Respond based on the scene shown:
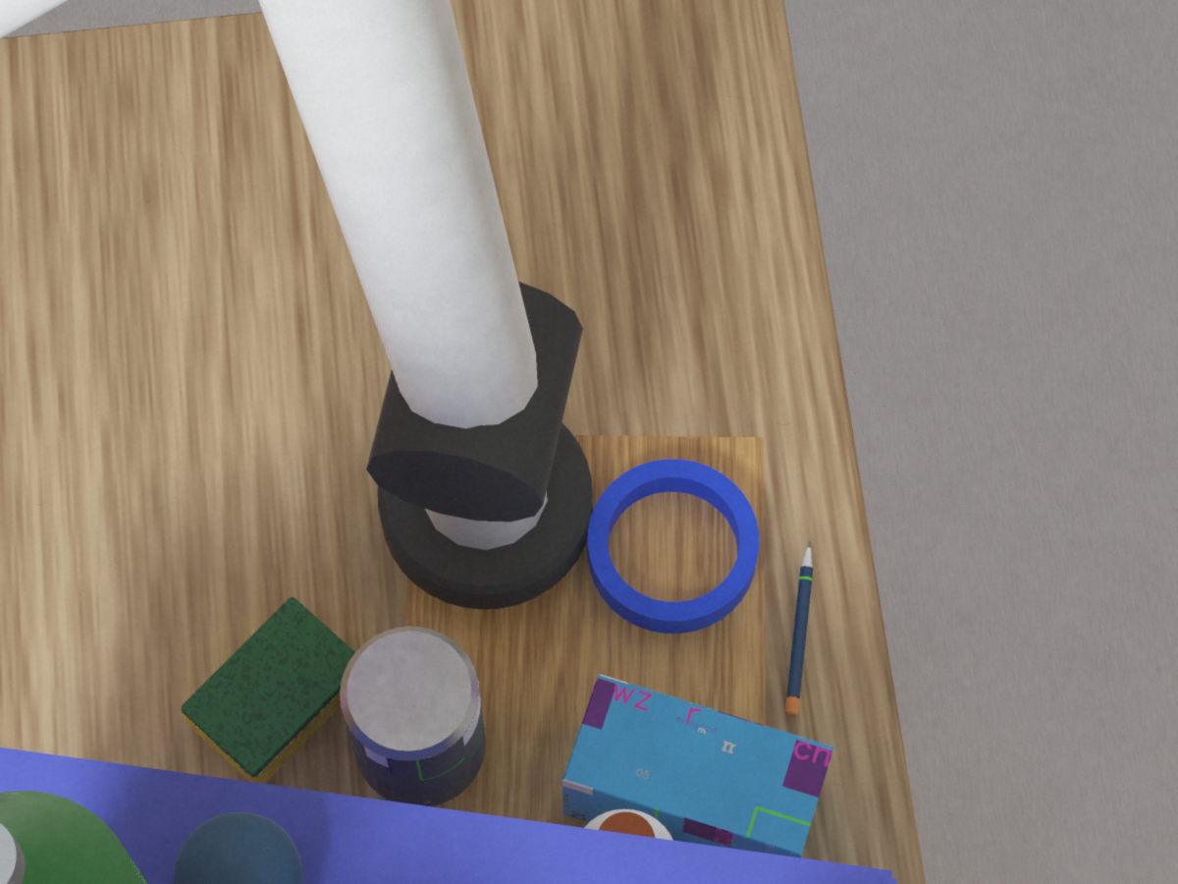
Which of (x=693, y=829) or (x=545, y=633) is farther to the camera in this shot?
(x=545, y=633)

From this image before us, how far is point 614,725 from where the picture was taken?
1.525m

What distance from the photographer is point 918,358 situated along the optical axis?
251.6 cm

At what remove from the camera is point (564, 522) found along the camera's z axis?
161.2 centimetres

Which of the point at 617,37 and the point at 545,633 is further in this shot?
the point at 617,37

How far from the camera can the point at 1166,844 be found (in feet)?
7.722

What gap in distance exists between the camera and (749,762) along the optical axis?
1.517 m

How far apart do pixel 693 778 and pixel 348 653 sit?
0.701 feet

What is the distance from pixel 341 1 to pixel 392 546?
1.969 ft

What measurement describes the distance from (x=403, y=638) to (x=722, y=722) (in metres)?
0.178

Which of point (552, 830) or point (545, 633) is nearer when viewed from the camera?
point (552, 830)

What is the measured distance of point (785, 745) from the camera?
1.521 meters

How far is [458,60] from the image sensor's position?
3.811ft

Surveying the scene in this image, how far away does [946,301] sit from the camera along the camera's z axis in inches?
99.84

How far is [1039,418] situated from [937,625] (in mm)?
215

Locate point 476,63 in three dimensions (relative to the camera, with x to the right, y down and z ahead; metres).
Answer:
(-0.070, -0.236, 1.762)

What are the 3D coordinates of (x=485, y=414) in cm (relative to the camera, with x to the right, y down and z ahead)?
(-5.2, -1.4, 142.6)
